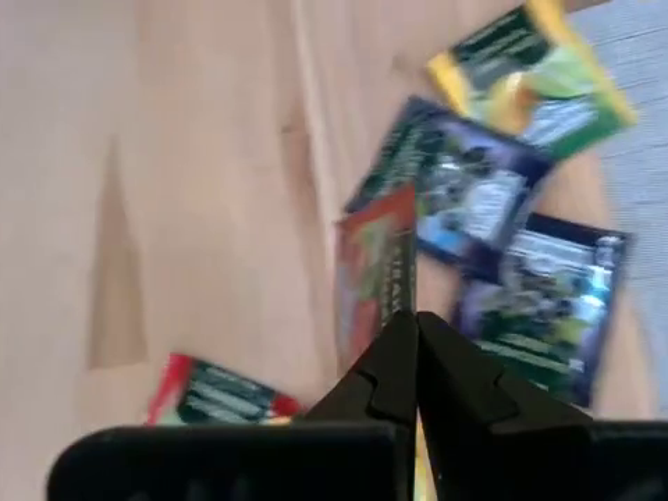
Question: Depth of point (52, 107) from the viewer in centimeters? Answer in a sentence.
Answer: The camera is separated from point (52, 107) by 26.3 cm.

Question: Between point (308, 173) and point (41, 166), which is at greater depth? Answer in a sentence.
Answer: Measured from the camera, the farther of point (308, 173) and point (41, 166) is point (41, 166).

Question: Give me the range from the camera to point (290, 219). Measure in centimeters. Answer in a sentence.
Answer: From the viewpoint of this photo, point (290, 219) is 22.2 cm away.

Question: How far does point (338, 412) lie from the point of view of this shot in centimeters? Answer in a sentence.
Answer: The distance from the camera to point (338, 412) is 6.1 cm.

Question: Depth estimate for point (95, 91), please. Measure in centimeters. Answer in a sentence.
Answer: From the viewpoint of this photo, point (95, 91) is 25.9 cm away.

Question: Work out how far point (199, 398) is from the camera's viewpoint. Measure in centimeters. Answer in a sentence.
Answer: Point (199, 398) lies at roughly 21.5 cm from the camera.

